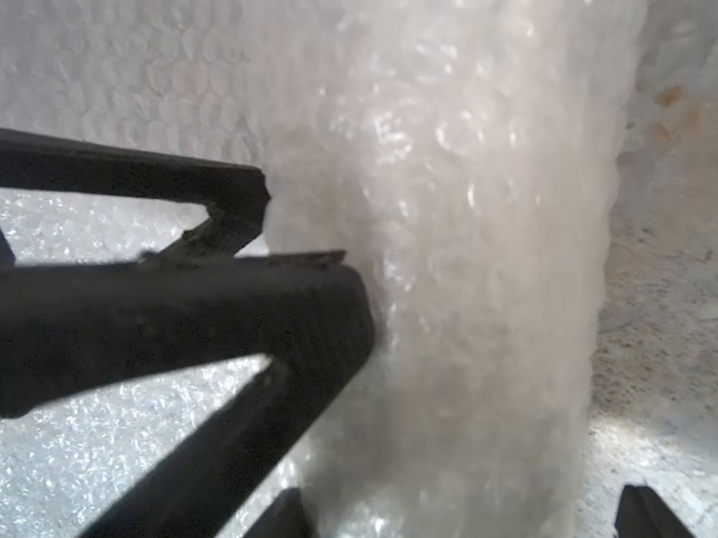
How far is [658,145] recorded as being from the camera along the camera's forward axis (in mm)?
99

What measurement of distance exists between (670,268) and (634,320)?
0.015m

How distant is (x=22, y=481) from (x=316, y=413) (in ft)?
0.813

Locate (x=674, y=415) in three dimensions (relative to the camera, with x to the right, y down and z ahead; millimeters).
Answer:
(78, 34, 110)

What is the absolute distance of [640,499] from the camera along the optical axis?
81 mm

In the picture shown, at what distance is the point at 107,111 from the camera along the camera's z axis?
19.5 centimetres

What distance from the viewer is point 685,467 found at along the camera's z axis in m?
0.111

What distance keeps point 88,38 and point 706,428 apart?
22.8 centimetres

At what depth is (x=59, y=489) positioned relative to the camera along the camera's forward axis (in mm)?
263

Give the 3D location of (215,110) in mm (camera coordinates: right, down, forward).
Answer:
(-44, -48, 167)

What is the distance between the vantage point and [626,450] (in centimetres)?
11.8

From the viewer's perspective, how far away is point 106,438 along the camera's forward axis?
0.236 metres

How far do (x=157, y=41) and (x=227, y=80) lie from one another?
3.2cm

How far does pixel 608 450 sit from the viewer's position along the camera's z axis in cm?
12.1

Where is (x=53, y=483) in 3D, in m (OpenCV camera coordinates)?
(-0.133, 0.088, 0.264)

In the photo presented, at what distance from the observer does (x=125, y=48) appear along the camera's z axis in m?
0.183

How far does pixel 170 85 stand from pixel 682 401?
0.179 metres
